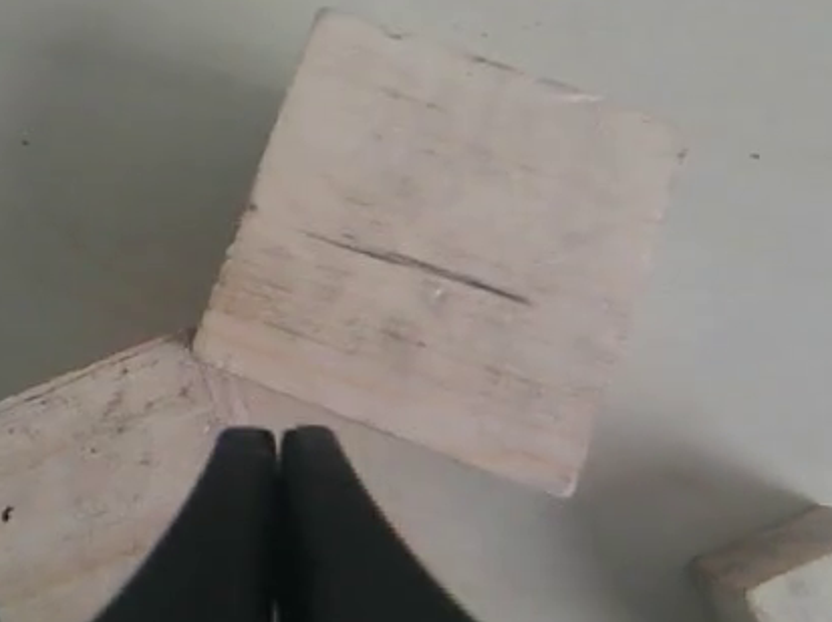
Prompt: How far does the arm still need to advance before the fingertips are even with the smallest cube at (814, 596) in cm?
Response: 7.6 centimeters

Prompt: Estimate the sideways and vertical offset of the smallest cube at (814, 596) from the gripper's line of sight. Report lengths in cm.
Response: right by 11.9 centimeters and down by 8.0 centimeters

